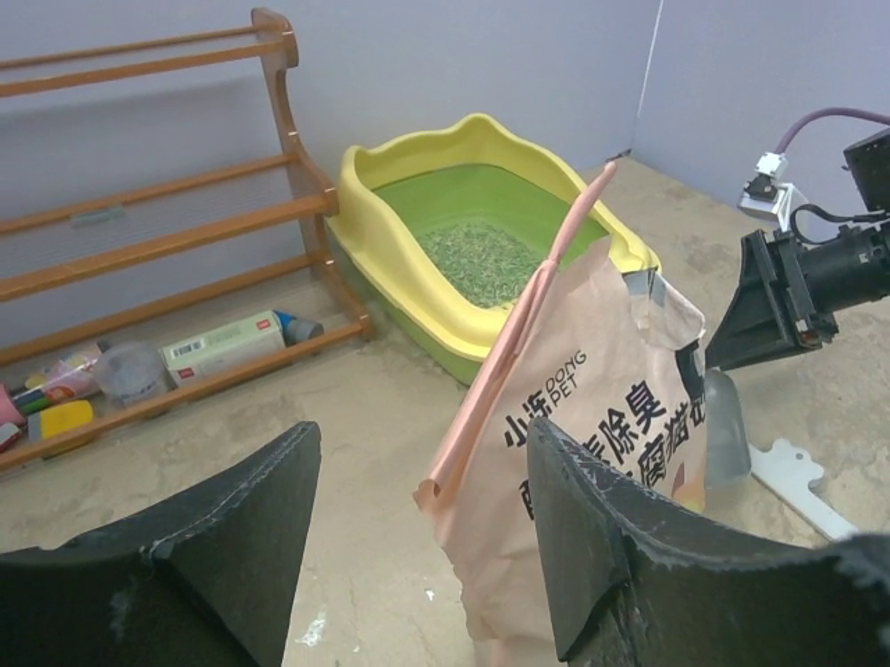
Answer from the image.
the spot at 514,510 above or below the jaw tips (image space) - Below.
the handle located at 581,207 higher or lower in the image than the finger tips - Higher.
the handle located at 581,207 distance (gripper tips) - 14.3 centimetres.
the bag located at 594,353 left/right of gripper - Right.
